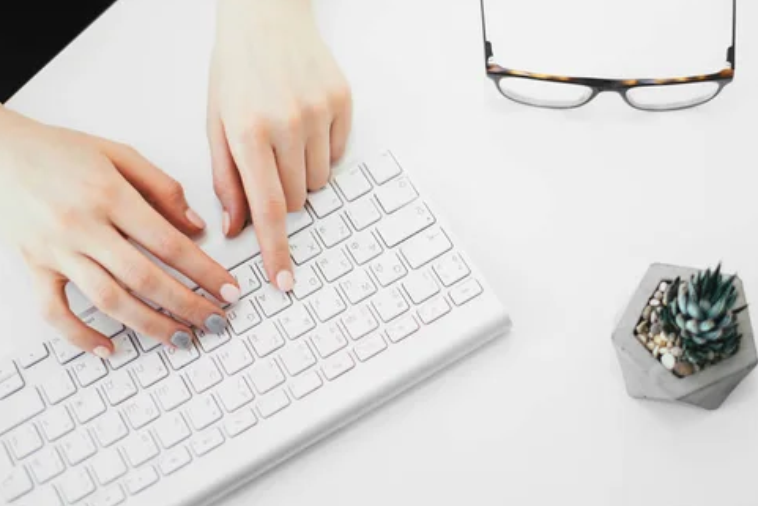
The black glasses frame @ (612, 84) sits 719mm from the camera.
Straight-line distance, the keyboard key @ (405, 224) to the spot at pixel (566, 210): 92mm.
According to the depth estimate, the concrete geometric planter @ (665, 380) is 640mm from the camera.
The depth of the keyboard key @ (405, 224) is 703mm.
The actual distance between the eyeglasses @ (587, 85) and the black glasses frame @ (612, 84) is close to 14mm.
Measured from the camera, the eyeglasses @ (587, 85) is 722mm away.
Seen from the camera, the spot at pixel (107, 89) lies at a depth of 773mm.
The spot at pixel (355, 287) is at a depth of 693mm.
